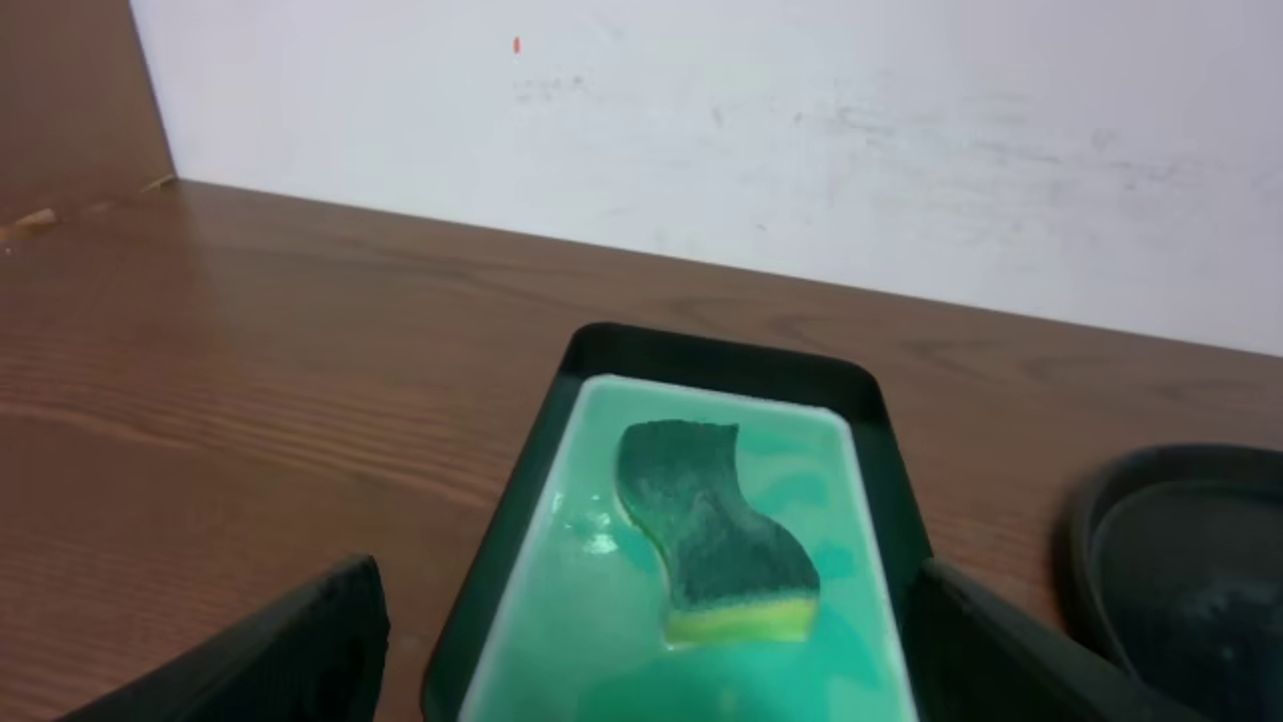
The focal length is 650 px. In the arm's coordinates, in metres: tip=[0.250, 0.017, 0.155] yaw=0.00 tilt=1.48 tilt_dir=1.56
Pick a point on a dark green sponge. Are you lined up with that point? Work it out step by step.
Dark green sponge: pixel (742, 570)
Spot straight below the gripper: below the picture
Gap right in the picture: about 0.056 m
Gap up in the picture: about 0.120 m
Picture right, in the arm's axes = (cos(yaw), sin(yaw)) = (cos(0.00), sin(0.00)) = (1.000, 0.000)
Picture up, in the arm's axes = (-sin(yaw), cos(yaw)) = (0.000, 1.000)
Move = gap right * picture right + gap up * picture up = 0.056 * (1.000, 0.000) + 0.120 * (0.000, 1.000) = (0.056, 0.120) m
New position = tip + move = (0.250, 0.017) + (0.056, 0.120) = (0.306, 0.137) m
Length of the move = sqrt(0.056^2 + 0.120^2) = 0.132 m
Lined up (within 0.02 m)? 0.132 >= 0.02, so no
